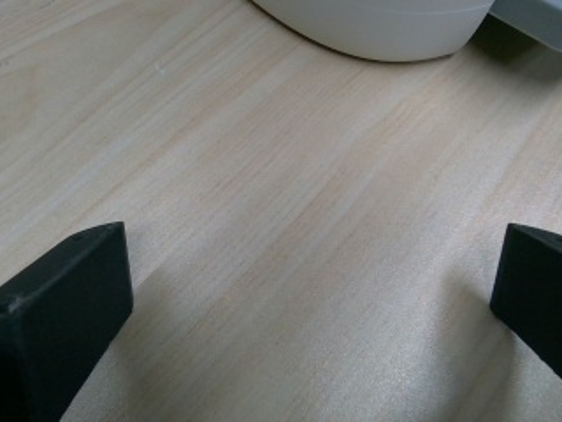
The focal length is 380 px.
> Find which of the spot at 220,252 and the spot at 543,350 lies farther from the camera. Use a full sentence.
Between the spot at 220,252 and the spot at 543,350, the more distant from the lens is the spot at 220,252.
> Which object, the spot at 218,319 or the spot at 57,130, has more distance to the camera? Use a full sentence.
Seen from the camera, of the spot at 218,319 and the spot at 57,130 the further one is the spot at 57,130.
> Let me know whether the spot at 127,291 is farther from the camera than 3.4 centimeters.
Yes.
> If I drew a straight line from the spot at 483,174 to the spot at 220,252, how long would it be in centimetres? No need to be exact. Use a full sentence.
The real-world distance between the spot at 483,174 and the spot at 220,252 is approximately 8 centimeters.
